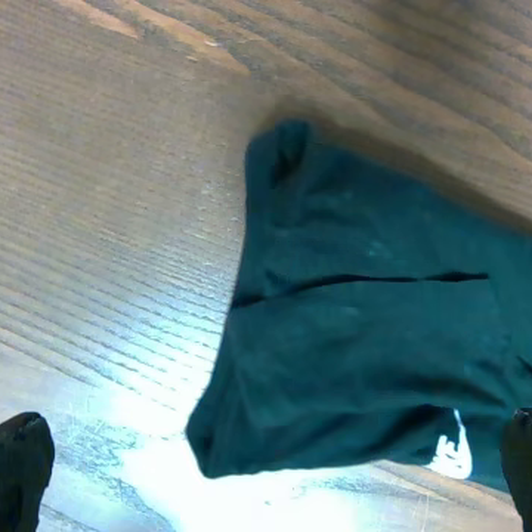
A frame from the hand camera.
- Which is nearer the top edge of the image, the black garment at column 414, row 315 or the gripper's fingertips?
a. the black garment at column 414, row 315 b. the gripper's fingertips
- a.
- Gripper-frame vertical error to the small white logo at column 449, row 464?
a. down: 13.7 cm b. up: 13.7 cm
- a.
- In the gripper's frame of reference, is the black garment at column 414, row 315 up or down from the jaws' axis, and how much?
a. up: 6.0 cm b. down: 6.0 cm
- b.
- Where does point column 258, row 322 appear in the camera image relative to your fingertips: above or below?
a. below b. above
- b.
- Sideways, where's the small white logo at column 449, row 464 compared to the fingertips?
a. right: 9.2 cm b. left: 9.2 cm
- a.
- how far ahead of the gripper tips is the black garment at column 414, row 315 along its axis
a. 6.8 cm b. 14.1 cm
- b.
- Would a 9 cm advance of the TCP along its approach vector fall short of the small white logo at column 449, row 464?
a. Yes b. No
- a.
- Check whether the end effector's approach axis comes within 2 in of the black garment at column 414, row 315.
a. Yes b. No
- b.
